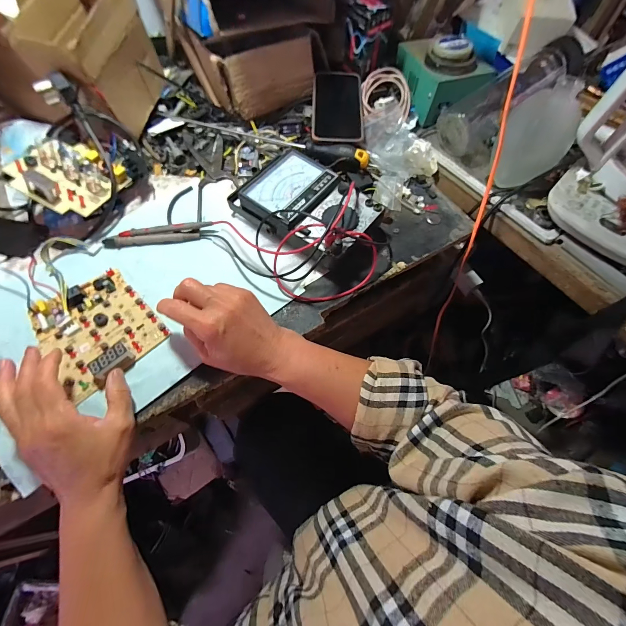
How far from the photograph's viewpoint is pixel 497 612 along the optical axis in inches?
6.31

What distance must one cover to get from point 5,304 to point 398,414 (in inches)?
18.76

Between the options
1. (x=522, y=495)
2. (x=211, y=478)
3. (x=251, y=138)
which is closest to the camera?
(x=522, y=495)

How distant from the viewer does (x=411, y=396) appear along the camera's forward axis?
0.33 m

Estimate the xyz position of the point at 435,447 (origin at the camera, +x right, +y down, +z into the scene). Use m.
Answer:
(0.114, 0.125, 0.300)

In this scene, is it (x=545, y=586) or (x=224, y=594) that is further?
(x=224, y=594)

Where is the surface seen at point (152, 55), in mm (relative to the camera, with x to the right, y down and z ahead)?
(-247, -396, 495)

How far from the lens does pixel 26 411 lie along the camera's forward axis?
11.33 inches

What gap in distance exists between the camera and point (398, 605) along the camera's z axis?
0.20 m

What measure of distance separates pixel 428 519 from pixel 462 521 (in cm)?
3.3

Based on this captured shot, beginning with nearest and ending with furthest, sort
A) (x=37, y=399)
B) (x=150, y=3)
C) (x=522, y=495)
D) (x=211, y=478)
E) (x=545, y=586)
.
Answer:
(x=545, y=586) < (x=522, y=495) < (x=37, y=399) < (x=150, y=3) < (x=211, y=478)

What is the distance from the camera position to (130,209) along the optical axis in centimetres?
47.2

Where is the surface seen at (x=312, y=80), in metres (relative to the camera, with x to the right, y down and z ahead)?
(0.000, -0.381, 0.527)

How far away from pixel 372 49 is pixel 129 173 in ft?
1.37

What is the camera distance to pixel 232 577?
927mm

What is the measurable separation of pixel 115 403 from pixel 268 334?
16.4 cm

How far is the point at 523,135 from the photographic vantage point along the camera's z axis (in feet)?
1.42

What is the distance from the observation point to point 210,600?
89.0cm

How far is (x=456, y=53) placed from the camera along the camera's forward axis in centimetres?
47.8

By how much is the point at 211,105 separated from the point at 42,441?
537 millimetres

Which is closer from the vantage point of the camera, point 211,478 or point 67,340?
point 67,340

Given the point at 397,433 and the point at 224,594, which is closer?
the point at 397,433

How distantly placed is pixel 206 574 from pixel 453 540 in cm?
100.5
